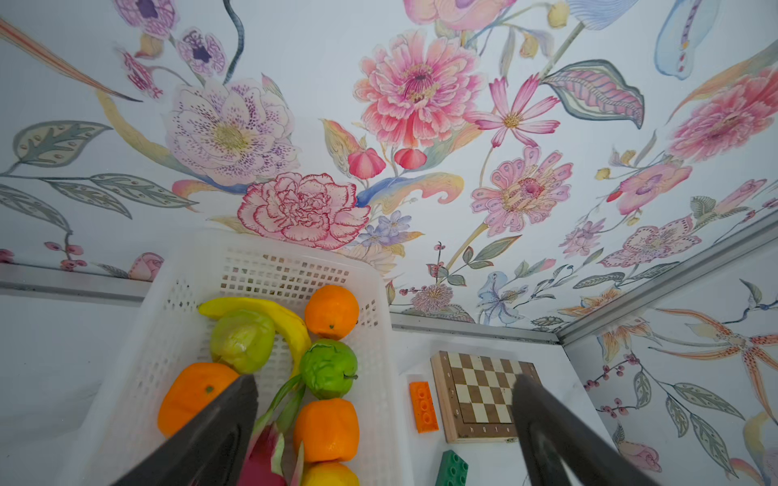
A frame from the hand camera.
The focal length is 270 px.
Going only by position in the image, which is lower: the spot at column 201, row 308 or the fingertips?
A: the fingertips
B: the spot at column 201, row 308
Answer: A: the fingertips
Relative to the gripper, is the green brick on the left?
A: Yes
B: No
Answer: B: No
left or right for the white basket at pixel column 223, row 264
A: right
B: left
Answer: B: left
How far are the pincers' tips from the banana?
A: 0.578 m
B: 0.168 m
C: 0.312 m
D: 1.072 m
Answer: C: 0.312 m
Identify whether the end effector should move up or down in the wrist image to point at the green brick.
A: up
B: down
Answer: B: down
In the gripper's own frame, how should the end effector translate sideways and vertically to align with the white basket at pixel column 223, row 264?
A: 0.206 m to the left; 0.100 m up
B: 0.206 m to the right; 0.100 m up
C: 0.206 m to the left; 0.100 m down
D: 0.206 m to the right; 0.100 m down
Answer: C: 0.206 m to the left; 0.100 m down
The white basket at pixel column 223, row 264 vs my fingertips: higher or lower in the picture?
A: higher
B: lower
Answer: A: higher
